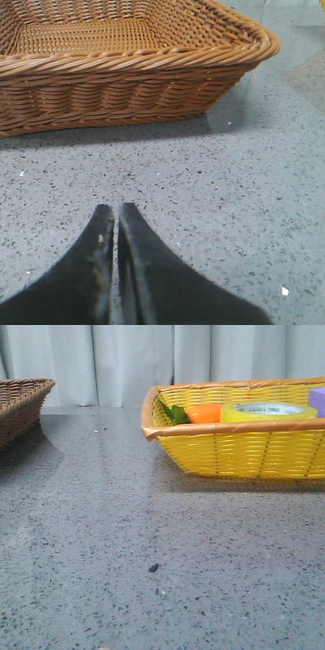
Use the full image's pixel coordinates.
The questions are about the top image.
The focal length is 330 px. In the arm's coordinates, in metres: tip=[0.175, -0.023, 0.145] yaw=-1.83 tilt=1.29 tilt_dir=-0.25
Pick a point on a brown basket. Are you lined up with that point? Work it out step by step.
Brown basket: at (94, 64)
Spot straight below the gripper: (110, 306)
Error right in the picture ≈ -0.012 m
Error up in the picture ≈ 0.110 m
Picture right, in the arm's axes = (cos(yaw), sin(yaw)) = (cos(-1.83), sin(-1.83)) = (-0.256, -0.967)
Picture up, in the arm's axes = (-sin(yaw), cos(yaw)) = (0.967, -0.256)
Move = error right · picture right + error up · picture up = -0.012 · (-0.256, -0.967) + 0.110 · (0.967, -0.256) = (0.109, -0.017) m
New position = tip + move = (0.175, -0.023) + (0.109, -0.017) = (0.284, -0.040) m
Length of the move = √(0.109² + (-0.017)²) = 0.110 m
Lined up (within 0.02 m)? 0.110 ≥ 0.02, so no
